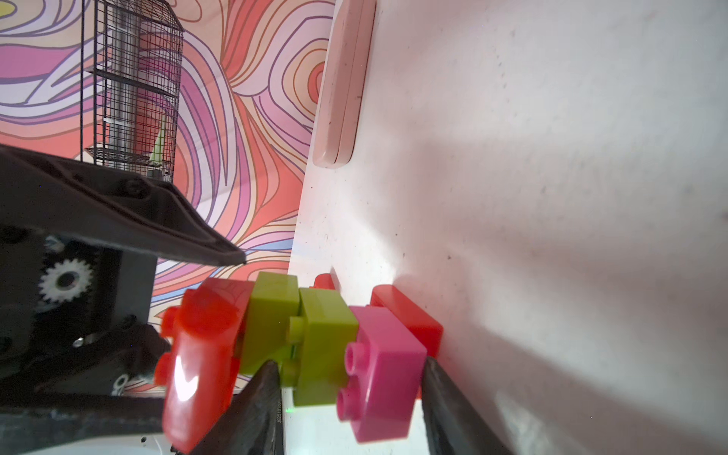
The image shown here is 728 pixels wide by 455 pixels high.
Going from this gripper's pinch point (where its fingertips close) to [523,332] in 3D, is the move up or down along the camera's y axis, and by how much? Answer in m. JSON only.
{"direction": "up", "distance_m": 0.021}

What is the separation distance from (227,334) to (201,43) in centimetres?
65.7

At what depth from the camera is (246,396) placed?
0.244ft

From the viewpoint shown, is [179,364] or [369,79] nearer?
[179,364]

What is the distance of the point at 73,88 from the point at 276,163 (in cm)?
38.5

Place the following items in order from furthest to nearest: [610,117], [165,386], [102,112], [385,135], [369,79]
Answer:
1. [102,112]
2. [369,79]
3. [385,135]
4. [165,386]
5. [610,117]

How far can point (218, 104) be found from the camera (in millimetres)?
563

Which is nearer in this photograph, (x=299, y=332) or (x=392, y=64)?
(x=299, y=332)

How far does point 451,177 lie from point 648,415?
0.084 meters

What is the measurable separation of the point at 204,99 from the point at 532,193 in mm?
657

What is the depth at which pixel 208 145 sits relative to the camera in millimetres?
574

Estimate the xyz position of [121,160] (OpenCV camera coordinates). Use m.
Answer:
(-0.407, -0.110, 0.449)

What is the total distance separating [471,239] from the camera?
0.098 meters

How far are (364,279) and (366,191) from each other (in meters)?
0.071

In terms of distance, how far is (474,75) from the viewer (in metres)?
0.106

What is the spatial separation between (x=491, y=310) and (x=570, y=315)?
0.025 meters

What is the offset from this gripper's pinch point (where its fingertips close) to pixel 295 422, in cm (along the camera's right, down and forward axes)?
(-7.5, 18.9, 24.0)

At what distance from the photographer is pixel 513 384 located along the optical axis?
0.079 m

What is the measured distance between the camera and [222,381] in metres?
0.081

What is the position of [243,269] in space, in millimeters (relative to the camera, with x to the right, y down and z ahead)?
(-278, 100, 655)

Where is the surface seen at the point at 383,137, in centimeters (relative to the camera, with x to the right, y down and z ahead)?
(2.4, -6.3, 19.3)

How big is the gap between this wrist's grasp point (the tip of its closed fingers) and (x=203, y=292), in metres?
0.067

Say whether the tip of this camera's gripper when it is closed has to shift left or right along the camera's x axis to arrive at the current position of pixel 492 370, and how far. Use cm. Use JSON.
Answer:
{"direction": "right", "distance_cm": 4.7}

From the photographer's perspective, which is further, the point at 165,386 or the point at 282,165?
the point at 282,165

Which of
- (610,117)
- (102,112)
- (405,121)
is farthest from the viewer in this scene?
(102,112)

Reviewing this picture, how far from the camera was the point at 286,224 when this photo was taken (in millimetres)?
660

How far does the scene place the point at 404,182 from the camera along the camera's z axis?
0.153 m
